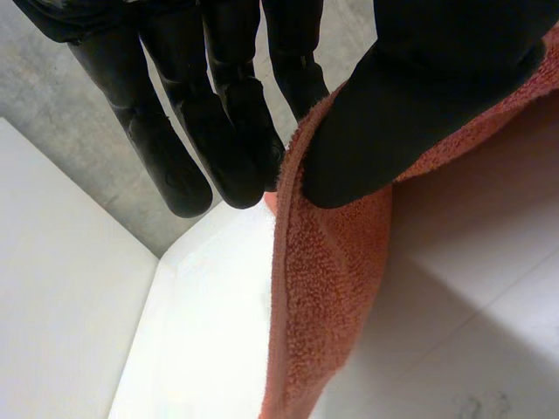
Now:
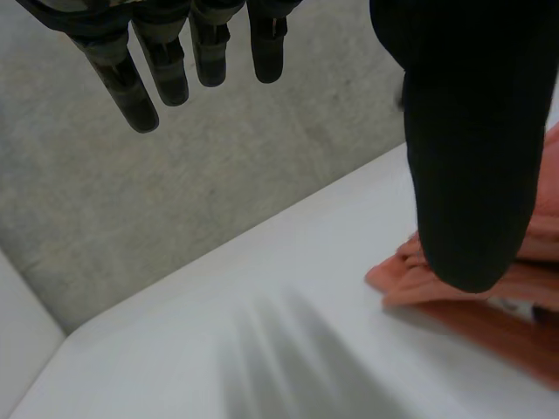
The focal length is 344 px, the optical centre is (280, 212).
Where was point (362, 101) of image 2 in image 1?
out of view
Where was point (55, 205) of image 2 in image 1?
[117, 138]
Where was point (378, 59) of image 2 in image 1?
out of view
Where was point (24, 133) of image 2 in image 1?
[69, 69]
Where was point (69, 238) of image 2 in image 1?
[138, 168]
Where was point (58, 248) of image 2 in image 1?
[130, 179]
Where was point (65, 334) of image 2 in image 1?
[158, 257]
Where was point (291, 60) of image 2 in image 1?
out of view
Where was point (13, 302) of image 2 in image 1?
[108, 232]
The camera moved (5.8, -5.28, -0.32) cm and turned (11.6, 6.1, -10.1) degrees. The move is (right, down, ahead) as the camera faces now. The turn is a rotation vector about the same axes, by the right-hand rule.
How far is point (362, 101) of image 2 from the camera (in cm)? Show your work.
Same point in image 1: out of view, so can't triangulate
Estimated depth ~ 71.0 cm
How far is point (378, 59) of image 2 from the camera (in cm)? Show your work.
Same point in image 1: out of view, so can't triangulate
Estimated depth ~ 70.6 cm
